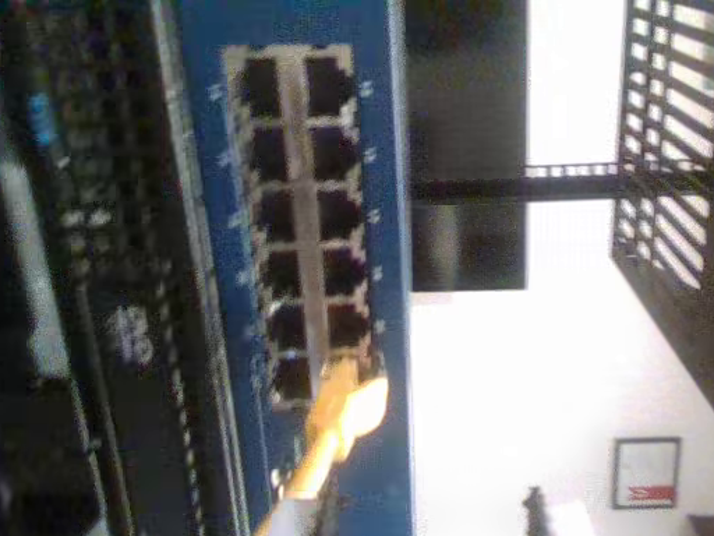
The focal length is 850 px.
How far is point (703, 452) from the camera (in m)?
3.357
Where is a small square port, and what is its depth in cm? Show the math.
Position in the image: (333, 150)
Opposite edges: (332, 128), (337, 179)
Span in the image = √((337 - 332)² + (179 - 128)²) = 51 px
True span ≈ 1.1 cm
Distance from the camera = focal length × true span / span in the image = 850 × 1.1 / 51 = 18.3 cm
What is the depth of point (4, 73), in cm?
16.0
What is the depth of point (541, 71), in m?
2.456
